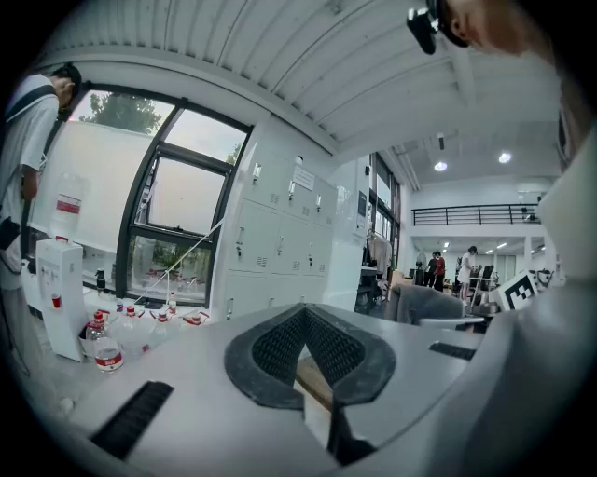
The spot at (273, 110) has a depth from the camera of 1.3 metres.
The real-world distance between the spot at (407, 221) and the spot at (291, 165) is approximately 5.8 metres.
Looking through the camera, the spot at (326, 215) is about 1.3 metres away.
